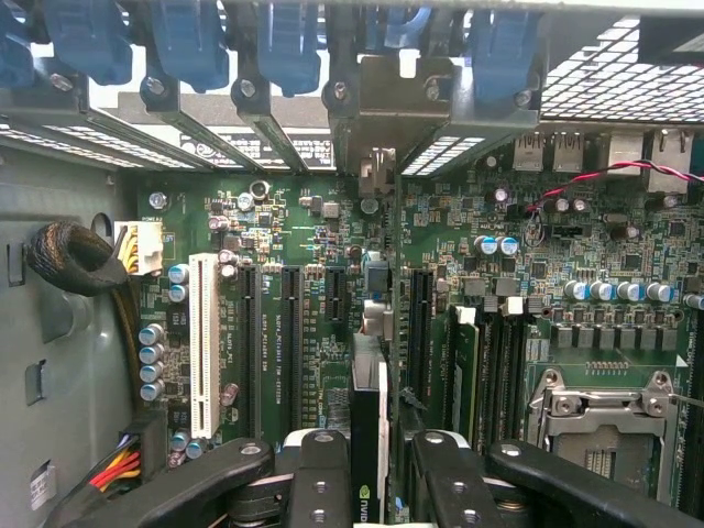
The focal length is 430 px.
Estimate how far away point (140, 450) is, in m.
0.192
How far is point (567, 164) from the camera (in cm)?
19.1
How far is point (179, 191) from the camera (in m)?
0.205
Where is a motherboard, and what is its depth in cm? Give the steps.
Pixel: (546, 332)
Edges: (142, 291), (696, 334)
Size in the image = √((696 − 142)² + (334 − 291)²) = 556 px
True size ≈ 27.4 cm
Distance from the camera = focal length × true size / size in the image = 430 × 27.4 / 556 = 21.2 cm
